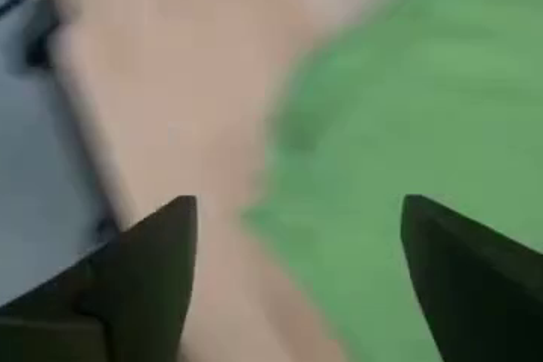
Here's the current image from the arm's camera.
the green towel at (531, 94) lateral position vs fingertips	3.7 in right
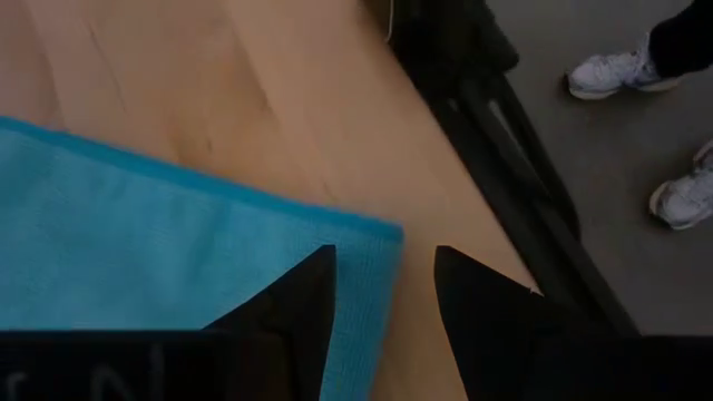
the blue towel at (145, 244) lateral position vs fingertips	3.7 in left
